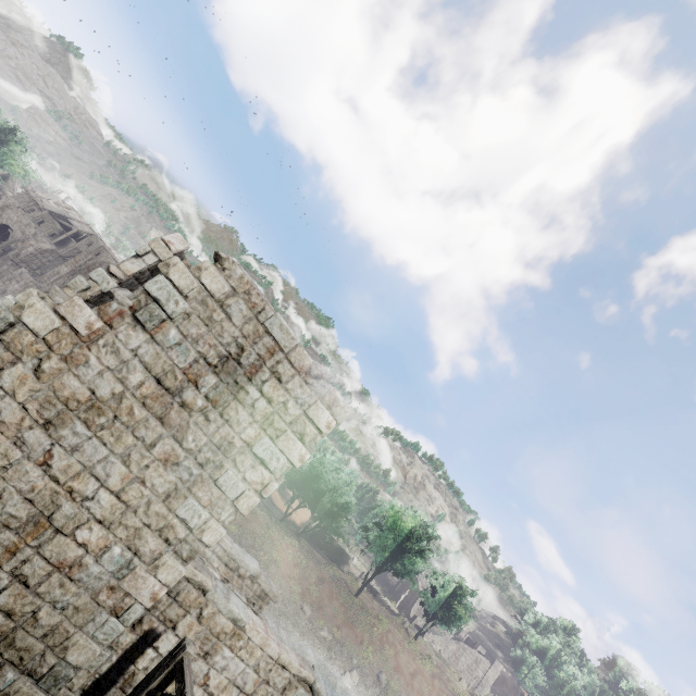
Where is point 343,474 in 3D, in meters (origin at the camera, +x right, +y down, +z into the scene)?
(-0.85, 21.98, 60.38)

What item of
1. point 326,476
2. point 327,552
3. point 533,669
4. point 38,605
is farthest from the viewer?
point 533,669

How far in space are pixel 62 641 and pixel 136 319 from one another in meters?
5.32

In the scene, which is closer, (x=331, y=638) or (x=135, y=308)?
(x=135, y=308)

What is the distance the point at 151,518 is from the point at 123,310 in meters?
3.66

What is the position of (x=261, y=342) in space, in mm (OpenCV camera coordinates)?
(-1712, -118, 6891)

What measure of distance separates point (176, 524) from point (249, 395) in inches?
102

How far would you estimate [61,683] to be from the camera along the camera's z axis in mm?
5547

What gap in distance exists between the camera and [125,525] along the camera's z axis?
5957mm

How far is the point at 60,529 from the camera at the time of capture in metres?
5.53

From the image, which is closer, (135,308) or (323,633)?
(135,308)

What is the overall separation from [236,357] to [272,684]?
25.5ft

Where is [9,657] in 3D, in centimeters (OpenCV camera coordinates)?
(-519, 474, 534)

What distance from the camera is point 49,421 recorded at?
18.2 feet

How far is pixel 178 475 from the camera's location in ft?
20.6

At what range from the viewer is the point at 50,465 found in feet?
18.2

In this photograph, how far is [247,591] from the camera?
35.9ft

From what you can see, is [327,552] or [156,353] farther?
[327,552]

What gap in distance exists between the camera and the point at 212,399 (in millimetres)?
6523

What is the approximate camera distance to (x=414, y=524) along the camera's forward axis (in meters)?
43.1

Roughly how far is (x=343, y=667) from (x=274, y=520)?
15987 mm

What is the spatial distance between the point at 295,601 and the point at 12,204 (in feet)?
174

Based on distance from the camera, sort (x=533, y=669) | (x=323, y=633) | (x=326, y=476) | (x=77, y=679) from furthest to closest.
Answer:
1. (x=533, y=669)
2. (x=326, y=476)
3. (x=323, y=633)
4. (x=77, y=679)
